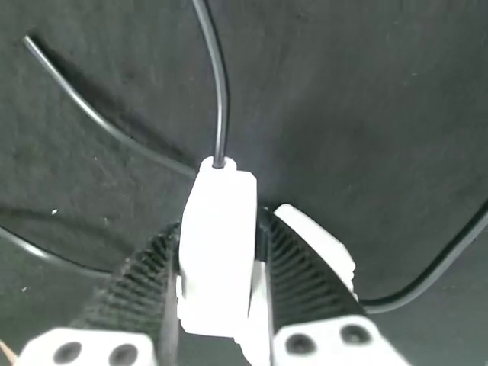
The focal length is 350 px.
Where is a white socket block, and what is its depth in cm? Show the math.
Pixel: (217, 252)
Edges: (179, 245), (254, 249)
Apparent size = sqrt((254 - 179)^2 + (249 - 245)^2) = 75 px
Actual size: about 2.4 cm
Distance from the camera = focal length * actual size / apparent size = 350 * 2.4 / 75 = 11.2 cm
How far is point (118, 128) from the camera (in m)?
0.162
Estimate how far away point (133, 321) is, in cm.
8.3
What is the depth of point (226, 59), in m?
0.151
